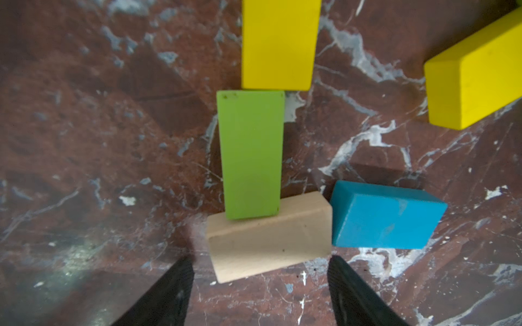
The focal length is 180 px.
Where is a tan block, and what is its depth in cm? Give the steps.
Location: (268, 237)
Endpoints: (209, 251), (331, 222)
Apparent span = √((331 − 209)² + (251 − 222)²) = 125 px
True span ≈ 5.9 cm
Distance = focal length × true span ÷ apparent span = 180 × 5.9 ÷ 125 = 8.5 cm
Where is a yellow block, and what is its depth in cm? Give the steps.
Location: (279, 42)
Endpoints: (242, 44), (315, 45)
Apparent span = √((315 − 242)² + (45 − 44)²) = 73 px
True span ≈ 2.5 cm
Distance = focal length × true span ÷ apparent span = 180 × 2.5 ÷ 73 = 6.2 cm
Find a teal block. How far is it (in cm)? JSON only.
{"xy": [387, 215], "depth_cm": 9.3}
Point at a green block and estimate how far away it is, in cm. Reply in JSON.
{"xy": [251, 155], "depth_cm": 7.2}
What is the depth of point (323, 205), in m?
0.087
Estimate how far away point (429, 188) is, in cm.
11.1
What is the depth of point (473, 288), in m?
0.159
